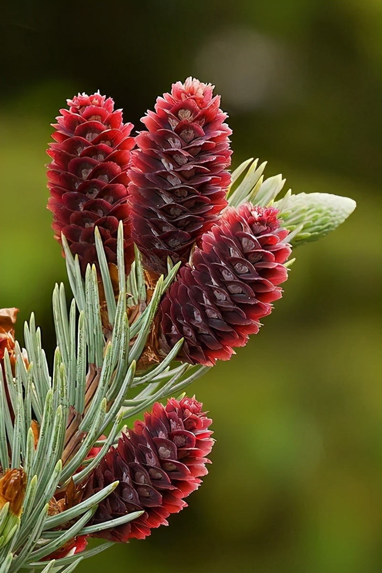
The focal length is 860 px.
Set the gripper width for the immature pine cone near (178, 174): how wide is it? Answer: 2.0 cm
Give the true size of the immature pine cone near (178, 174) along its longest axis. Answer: 4.0 cm
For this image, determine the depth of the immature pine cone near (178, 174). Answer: 17.3 cm
